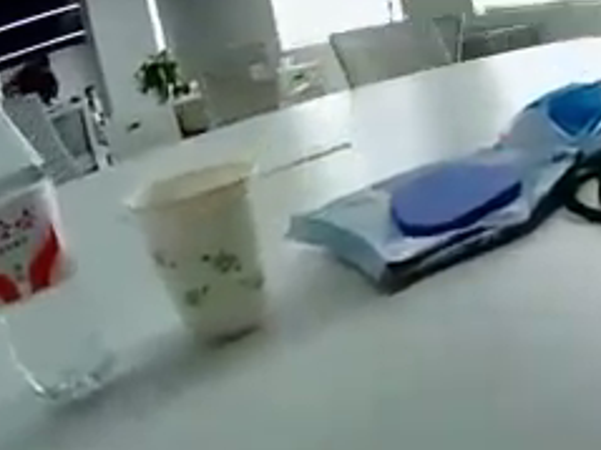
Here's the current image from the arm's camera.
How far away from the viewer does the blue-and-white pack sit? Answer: The blue-and-white pack sits about 13.6 inches away.
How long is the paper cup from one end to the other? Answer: My estimate is 3.7 inches.
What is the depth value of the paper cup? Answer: It's about 9.8 inches away.
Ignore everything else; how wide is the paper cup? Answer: About 2.2 inches across.
